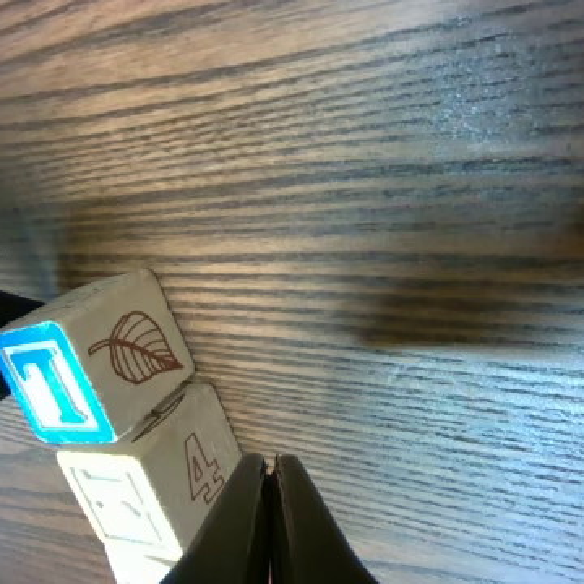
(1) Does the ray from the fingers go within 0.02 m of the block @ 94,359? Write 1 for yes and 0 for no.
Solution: 0
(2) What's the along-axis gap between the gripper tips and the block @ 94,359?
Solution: roughly 23 mm
